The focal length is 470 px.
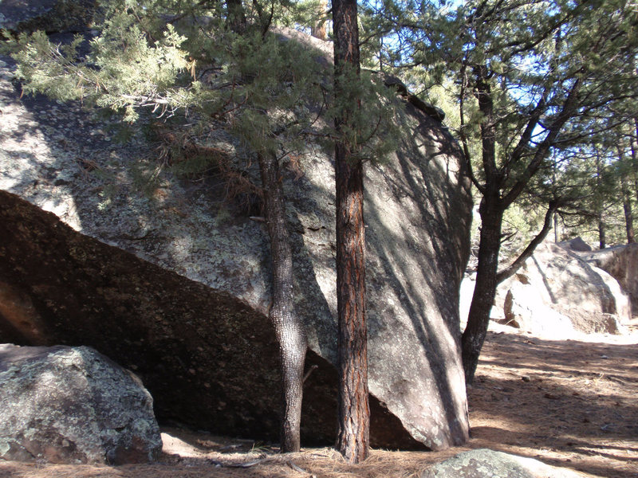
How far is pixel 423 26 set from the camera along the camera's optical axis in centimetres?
627

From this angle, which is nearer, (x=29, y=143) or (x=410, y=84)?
(x=29, y=143)

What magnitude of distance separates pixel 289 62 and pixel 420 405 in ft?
12.4

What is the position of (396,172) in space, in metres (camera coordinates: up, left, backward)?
(1.03, -1.20, -7.29)

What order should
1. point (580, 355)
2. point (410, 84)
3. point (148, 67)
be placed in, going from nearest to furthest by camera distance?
point (148, 67) < point (410, 84) < point (580, 355)

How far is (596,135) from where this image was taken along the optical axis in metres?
6.95

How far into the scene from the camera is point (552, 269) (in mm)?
13914

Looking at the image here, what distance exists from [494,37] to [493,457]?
5543mm

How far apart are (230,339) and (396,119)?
2.95 metres

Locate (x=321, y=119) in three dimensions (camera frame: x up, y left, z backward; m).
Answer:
(1.66, -0.04, -6.60)

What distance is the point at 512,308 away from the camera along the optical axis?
12820 mm

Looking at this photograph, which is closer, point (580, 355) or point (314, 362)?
point (314, 362)

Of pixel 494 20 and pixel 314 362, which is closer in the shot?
pixel 314 362

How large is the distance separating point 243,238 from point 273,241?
42cm

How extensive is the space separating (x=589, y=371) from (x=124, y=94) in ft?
29.3

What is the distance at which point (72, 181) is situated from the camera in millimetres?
4836

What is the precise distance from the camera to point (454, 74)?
714 cm

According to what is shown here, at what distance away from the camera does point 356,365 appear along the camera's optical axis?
15.1 feet

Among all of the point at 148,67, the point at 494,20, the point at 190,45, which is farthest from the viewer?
the point at 494,20

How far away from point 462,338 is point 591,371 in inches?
117

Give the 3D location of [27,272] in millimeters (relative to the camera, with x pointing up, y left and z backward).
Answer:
(-342, 3014, -4887)

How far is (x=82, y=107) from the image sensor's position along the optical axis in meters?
5.36

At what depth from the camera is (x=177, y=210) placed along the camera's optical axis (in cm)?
506
